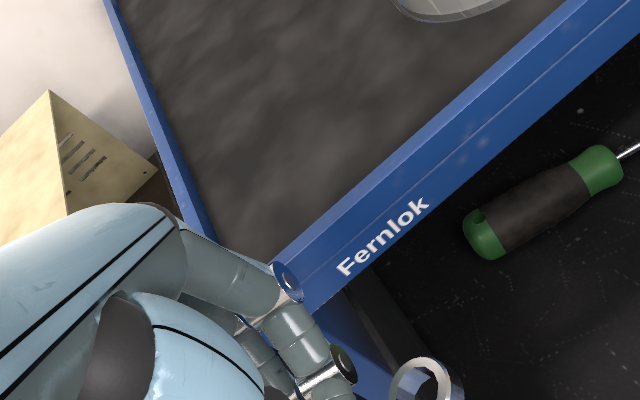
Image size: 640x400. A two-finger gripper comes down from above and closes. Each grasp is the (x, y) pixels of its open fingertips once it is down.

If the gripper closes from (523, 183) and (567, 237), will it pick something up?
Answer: Yes

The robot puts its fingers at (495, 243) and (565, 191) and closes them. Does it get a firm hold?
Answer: No

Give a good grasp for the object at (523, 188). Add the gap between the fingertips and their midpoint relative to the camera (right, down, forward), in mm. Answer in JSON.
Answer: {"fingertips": [[525, 176], [576, 238]], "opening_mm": 60, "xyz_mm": [147, 4, 377]}

